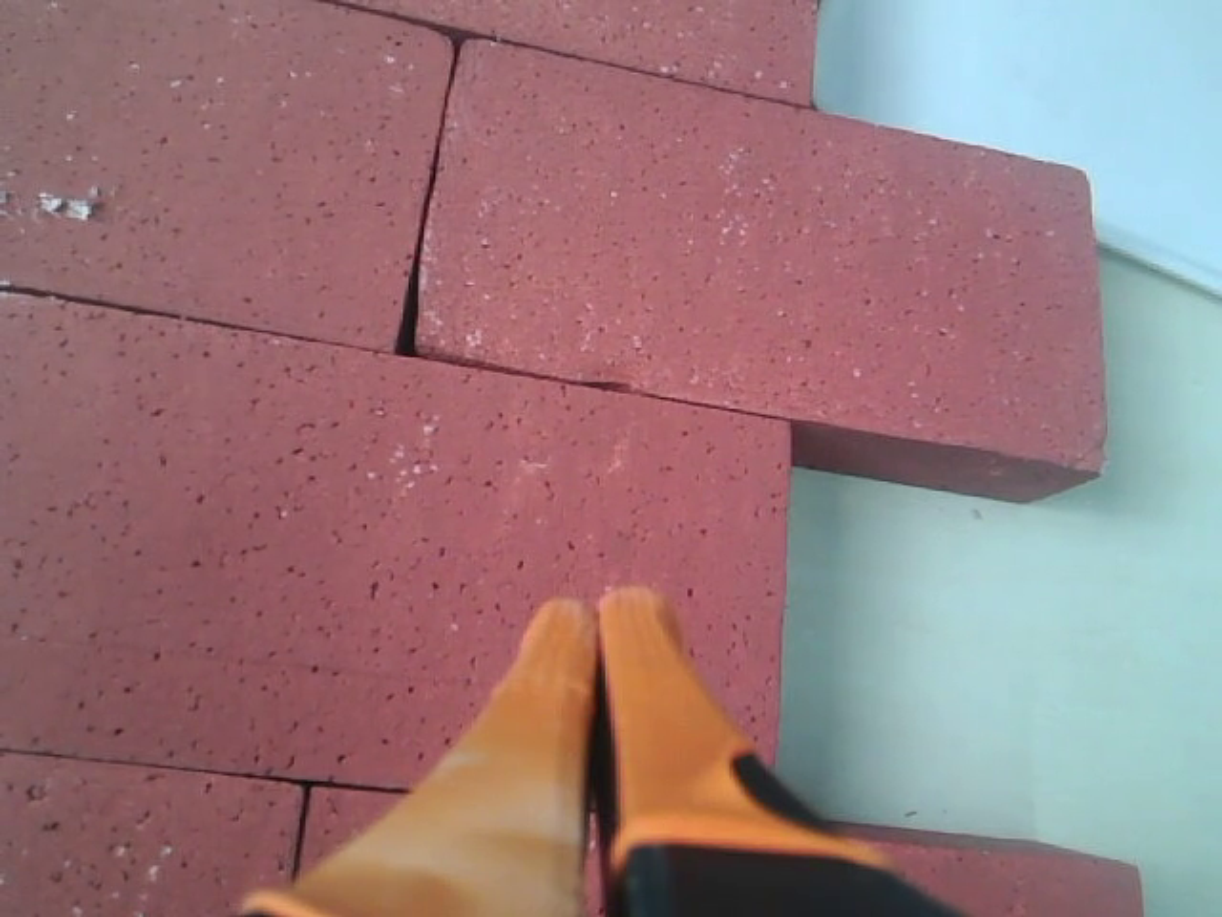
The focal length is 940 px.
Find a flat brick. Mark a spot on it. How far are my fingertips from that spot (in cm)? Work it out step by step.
Where the fingertips would meet: at (604, 666), depth ≈ 12.0 cm
Flat brick: at (384, 518), depth ≈ 26.9 cm
Forward = object depth − fingertip depth = 26.9 − 12.0 = 14.9 cm
Right of the fingertips ≈ -6.3 cm
Down from the fingertips ≈ -0.3 cm
Distance = √(forward² + right² + down²) = √(14.9² + (-6.3)² + (-0.3)²) = 16.2 cm
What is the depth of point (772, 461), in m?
0.296
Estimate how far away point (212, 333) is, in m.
0.276
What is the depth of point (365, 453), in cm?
27.3
